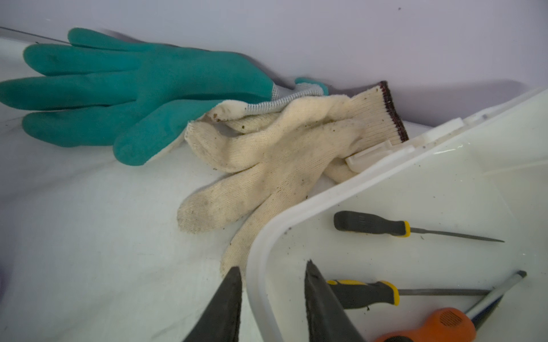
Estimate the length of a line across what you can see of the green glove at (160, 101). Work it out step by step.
True size ≈ 8.9 cm
Opposite edges: (152, 156), (170, 46)
Size in pixels = √((170 − 152)² + (156 − 46)²) = 111 px
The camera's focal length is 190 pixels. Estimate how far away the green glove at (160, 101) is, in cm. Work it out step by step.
Distance from the camera = focal length × true size ÷ size in pixels = 190 × 8.9 ÷ 111 = 15.2 cm
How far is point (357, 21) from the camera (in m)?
0.158
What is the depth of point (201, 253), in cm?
14.4
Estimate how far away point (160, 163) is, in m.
0.157
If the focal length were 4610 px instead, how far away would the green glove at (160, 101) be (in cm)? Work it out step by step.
Distance from the camera = focal length × true size ÷ size in pixels = 4610 × 8.9 ÷ 111 = 369.6 cm
